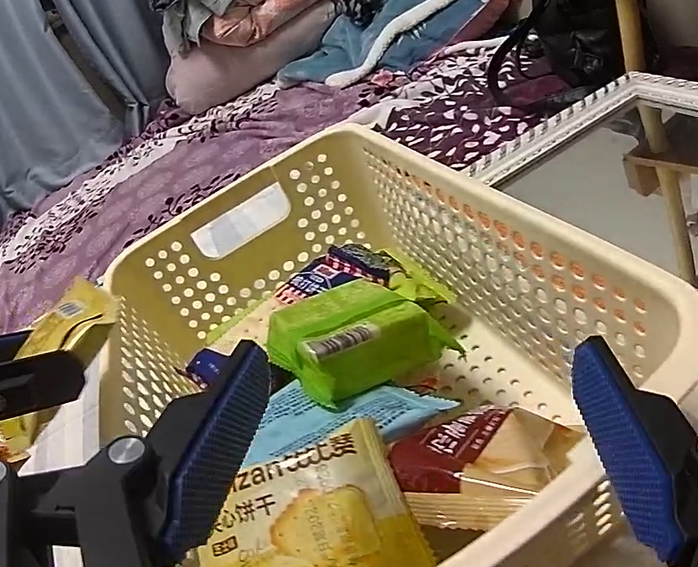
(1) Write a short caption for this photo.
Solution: Gripper over a basket of packaged snacks
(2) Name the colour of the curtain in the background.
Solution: Greyish blue
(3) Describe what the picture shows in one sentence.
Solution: A gripper with blue-padded jaws is held over a cream perforated plastic basket of colourful packaged snacks, with a purple and white patterned bed behind it.
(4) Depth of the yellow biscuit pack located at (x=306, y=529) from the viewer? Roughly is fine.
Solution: Roughly 141 millimetres.
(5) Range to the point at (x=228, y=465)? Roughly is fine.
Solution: It's roughly 94 millimetres from the lens.
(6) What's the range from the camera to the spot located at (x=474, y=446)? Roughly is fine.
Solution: 167 millimetres from the camera.
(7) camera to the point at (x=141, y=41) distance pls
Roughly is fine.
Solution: Roughly 1470 millimetres from the viewpoint.
